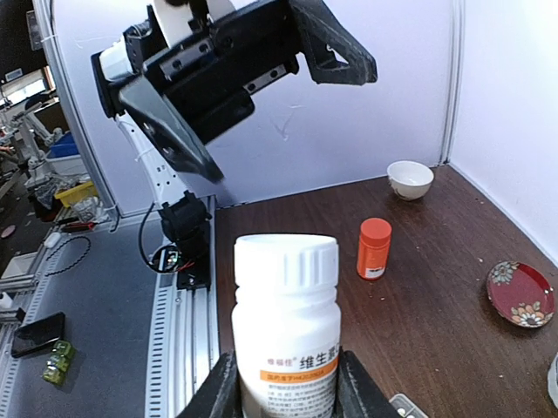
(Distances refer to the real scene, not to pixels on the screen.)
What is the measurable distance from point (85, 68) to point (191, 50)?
584 mm

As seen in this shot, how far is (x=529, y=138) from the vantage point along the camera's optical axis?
1.660 feet

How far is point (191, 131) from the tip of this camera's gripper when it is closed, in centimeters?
10.5

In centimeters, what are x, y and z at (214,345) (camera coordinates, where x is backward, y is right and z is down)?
(-44.0, -11.2, 22.7)

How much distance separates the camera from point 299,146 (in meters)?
0.76

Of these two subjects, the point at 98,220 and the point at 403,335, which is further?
the point at 98,220

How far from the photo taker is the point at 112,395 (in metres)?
0.36

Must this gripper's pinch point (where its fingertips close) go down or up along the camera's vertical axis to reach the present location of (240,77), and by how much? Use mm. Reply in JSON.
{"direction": "up", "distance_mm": 143}

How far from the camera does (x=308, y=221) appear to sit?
0.67 meters

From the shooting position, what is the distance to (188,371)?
1.317 ft

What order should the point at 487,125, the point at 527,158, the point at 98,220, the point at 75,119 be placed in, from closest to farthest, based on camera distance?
the point at 527,158 < the point at 75,119 < the point at 487,125 < the point at 98,220

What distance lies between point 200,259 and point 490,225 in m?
0.66

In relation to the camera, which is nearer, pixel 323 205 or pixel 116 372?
pixel 116 372

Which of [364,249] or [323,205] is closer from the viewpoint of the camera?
[364,249]

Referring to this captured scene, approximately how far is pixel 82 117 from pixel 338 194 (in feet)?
2.22

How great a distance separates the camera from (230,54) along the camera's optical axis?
0.17 metres

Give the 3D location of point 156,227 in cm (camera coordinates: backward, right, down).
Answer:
(-71.2, -32.5, 5.4)

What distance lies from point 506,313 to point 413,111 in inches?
23.30

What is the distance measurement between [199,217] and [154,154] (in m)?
0.14

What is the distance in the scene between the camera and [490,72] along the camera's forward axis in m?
0.57

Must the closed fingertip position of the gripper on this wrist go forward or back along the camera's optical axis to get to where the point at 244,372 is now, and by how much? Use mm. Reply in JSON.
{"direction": "back", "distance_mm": 17}

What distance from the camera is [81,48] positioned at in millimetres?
497

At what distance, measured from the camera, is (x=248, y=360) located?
0.07 m

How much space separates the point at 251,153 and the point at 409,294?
0.50 metres

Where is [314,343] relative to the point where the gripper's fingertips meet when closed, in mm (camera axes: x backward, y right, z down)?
(21, 6, -19)

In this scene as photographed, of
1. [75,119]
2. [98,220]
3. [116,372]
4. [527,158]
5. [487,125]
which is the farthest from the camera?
[98,220]

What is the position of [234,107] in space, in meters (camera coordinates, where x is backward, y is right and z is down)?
(-0.190, -0.032, -0.067)
